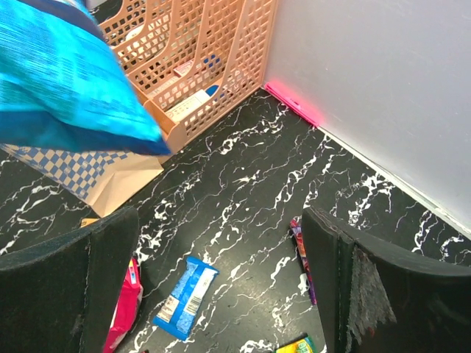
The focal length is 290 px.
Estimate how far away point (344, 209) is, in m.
0.59
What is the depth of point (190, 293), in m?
0.49
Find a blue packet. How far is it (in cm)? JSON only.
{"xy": [175, 318], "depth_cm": 48.3}
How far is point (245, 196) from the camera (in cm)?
59.1
